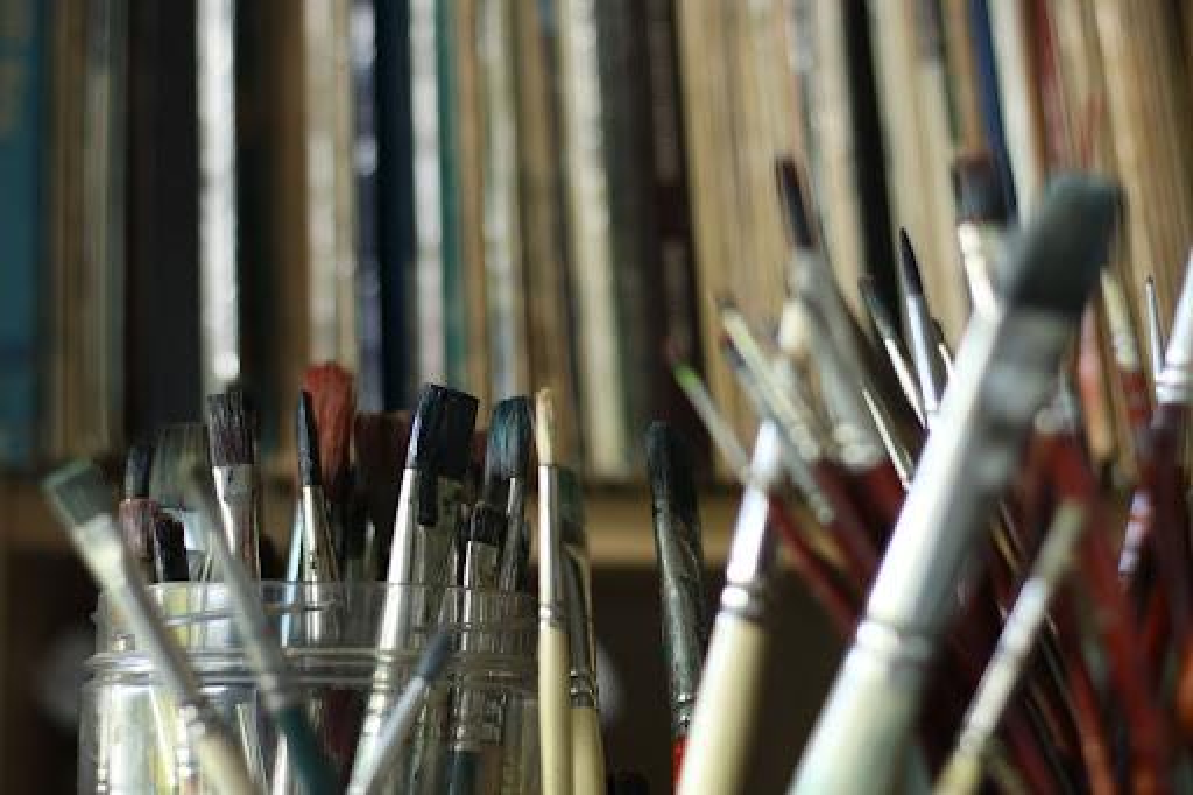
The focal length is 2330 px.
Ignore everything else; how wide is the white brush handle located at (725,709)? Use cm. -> Roughly 1.1 centimeters.
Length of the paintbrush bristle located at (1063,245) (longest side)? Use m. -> 0.022 meters end to end.
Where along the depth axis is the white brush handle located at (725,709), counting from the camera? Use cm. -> The depth is 40.8 centimeters.
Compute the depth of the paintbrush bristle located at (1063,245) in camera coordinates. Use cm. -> Depth: 34.9 centimeters.
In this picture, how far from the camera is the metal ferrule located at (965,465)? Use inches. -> 14.1 inches.
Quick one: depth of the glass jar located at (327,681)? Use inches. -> The camera is 18.8 inches from the glass jar located at (327,681).
